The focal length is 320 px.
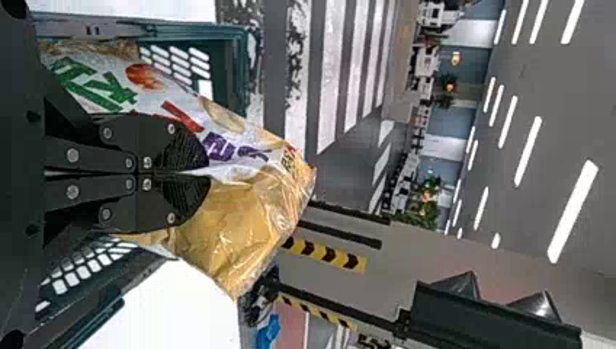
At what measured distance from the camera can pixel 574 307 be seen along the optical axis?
7.086 ft

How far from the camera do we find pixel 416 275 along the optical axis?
240.4 centimetres

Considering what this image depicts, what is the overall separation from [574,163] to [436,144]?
35.098 ft

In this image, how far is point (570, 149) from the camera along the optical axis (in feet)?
12.640

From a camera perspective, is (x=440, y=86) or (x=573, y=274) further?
(x=440, y=86)

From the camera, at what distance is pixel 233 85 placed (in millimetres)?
334

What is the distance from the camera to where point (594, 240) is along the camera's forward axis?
115.87 inches

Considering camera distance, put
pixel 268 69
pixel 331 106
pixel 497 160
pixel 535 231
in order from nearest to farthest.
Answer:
pixel 268 69 < pixel 331 106 < pixel 535 231 < pixel 497 160

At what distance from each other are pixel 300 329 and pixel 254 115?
122.84 inches

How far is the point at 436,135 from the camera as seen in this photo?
13892 mm

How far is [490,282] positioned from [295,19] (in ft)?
7.986

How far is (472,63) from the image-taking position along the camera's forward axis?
40.672 ft

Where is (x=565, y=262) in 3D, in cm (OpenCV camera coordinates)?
(276.5, 96.1, 334.8)

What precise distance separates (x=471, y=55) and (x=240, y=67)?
14400 millimetres

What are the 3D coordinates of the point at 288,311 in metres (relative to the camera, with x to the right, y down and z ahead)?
(-0.219, 1.539, 3.479)

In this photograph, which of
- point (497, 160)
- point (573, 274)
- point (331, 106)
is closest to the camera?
point (573, 274)

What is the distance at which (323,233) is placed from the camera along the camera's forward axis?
2.507 meters

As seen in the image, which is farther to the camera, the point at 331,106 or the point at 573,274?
the point at 331,106

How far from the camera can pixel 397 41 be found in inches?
240.28

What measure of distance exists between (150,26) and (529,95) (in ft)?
24.851

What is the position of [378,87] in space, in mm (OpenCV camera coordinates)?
(1230, -1491, 5511)

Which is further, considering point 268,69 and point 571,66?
point 571,66

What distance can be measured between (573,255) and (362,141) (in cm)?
301.6
